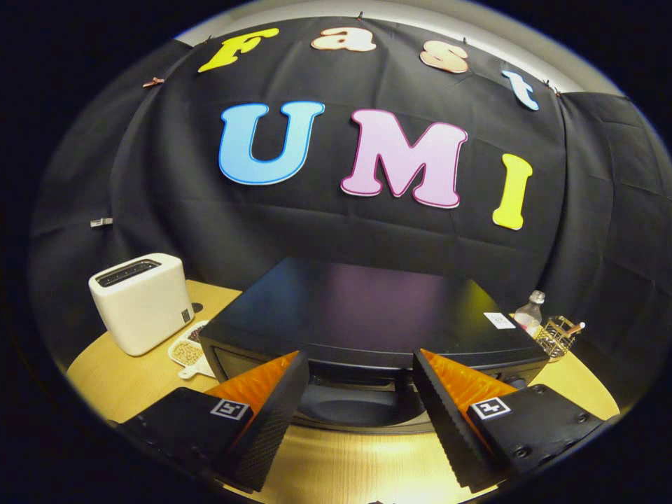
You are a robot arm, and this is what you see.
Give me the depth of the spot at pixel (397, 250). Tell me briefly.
From where the picture was taken, the spot at pixel (397, 250) is about 659 mm away.
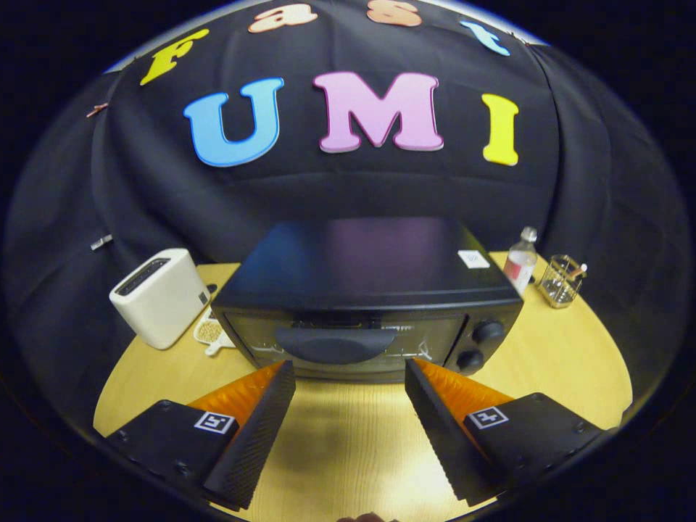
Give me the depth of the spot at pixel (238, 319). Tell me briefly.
From where the picture was taken, the spot at pixel (238, 319) is about 220 mm away.
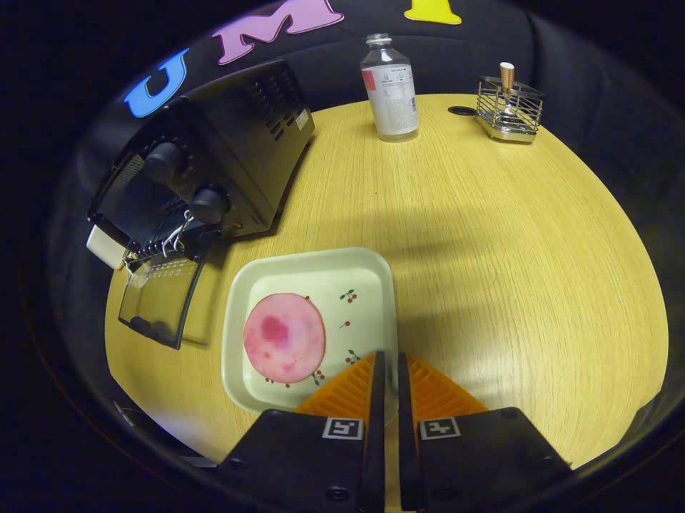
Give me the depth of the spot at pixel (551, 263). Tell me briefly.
From where the picture was taken, the spot at pixel (551, 263) is about 134 mm away.
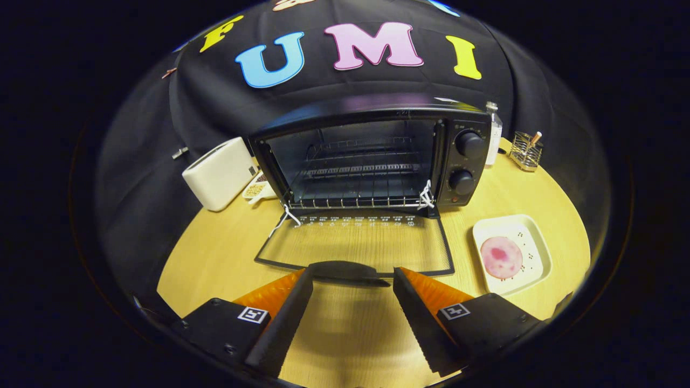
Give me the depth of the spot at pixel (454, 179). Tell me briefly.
From where the picture was taken, the spot at pixel (454, 179) is about 214 mm away.
